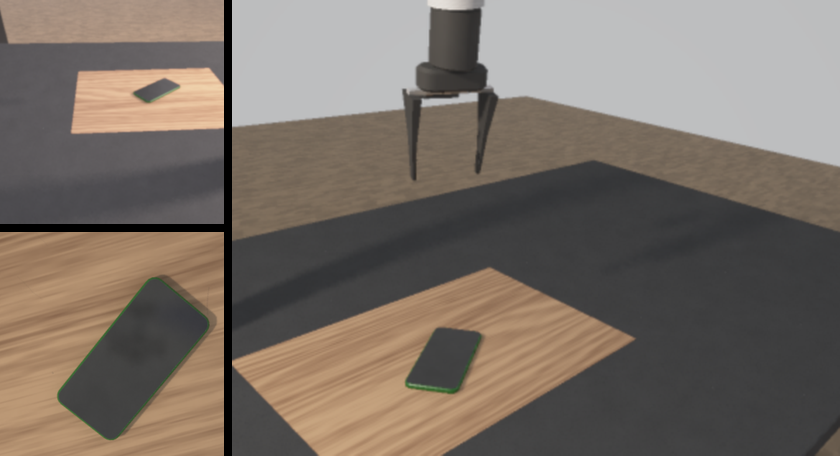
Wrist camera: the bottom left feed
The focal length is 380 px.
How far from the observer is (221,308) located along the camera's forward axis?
14.38 inches

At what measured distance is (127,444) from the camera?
385 mm

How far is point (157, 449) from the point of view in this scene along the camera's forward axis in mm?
383

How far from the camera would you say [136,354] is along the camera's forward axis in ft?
1.207

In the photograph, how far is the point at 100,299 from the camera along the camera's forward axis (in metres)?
0.374

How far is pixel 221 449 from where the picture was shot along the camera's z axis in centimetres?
37.8

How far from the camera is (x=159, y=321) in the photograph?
1.192 ft

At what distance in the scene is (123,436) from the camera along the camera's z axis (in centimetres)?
38.5

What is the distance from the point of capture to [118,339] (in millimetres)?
368
